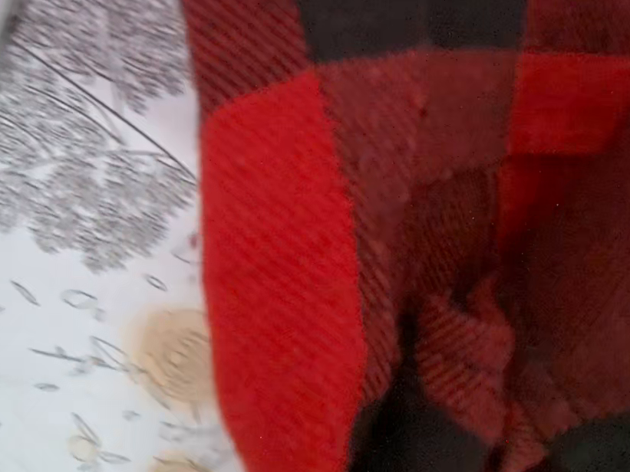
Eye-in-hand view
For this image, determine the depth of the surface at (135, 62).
The surface at (135, 62) appears at a camera distance of 5.1 inches.

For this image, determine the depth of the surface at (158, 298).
The surface at (158, 298) appears at a camera distance of 5.7 inches.

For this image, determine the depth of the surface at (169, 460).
The surface at (169, 460) appears at a camera distance of 6.2 inches.

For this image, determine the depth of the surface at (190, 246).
The surface at (190, 246) appears at a camera distance of 5.5 inches.

